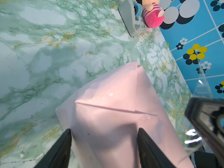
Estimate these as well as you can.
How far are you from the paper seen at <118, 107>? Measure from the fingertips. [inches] 1
